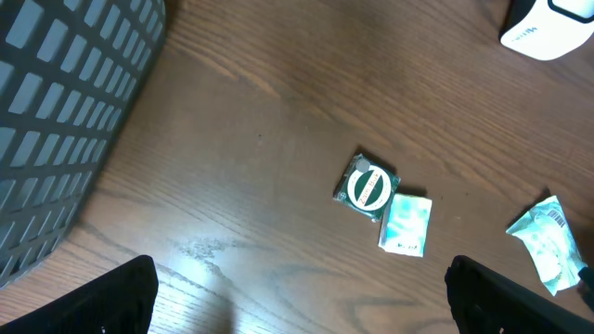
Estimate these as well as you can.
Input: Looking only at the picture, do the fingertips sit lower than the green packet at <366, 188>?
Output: yes
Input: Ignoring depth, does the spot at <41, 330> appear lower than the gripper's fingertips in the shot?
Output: yes
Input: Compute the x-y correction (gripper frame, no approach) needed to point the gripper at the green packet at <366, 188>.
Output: 8.3 centimetres right, then 11.7 centimetres down
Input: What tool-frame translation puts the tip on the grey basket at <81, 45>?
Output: 15.6 centimetres left, then 5.7 centimetres up, then 15.8 centimetres forward
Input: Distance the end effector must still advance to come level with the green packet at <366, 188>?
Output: approximately 25.7 centimetres
